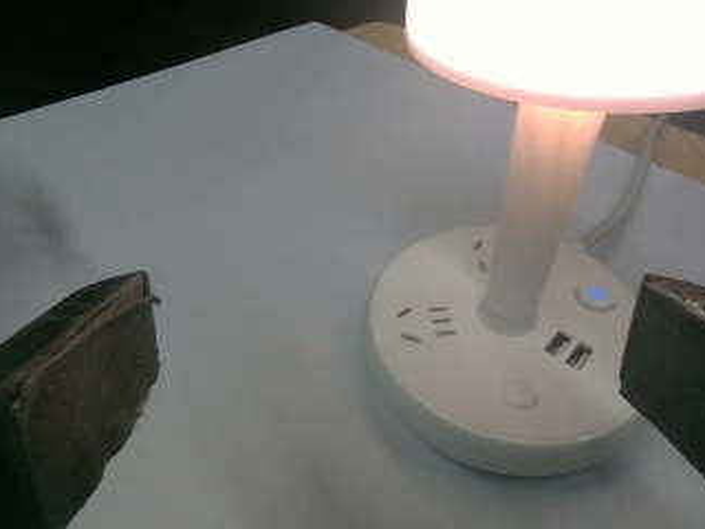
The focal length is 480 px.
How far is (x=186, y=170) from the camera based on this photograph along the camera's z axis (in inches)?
13.35

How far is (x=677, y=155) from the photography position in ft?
1.20

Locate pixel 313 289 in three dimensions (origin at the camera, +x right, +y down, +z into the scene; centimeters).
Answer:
(-2.1, 1.3, 25.5)

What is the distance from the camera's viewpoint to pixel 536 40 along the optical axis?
0.10 metres

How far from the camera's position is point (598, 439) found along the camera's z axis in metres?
0.17

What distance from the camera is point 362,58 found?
0.47 meters

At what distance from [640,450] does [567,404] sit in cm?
4.6

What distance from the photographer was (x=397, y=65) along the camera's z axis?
453mm

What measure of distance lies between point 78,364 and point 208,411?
153 millimetres

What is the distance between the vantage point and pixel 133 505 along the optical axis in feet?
0.59

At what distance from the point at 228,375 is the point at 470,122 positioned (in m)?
0.27

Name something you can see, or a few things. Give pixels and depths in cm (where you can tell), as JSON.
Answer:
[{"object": "lit blue button", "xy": [595, 296], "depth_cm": 20.4}, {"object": "white cable", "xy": [633, 203]}]

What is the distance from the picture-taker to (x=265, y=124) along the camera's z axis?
383 millimetres

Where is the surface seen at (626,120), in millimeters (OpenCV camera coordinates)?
(219, -116, 387)

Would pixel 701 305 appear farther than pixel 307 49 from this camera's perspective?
No

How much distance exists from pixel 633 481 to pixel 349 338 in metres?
0.13

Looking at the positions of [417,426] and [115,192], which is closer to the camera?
[417,426]

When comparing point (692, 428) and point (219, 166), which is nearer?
point (692, 428)
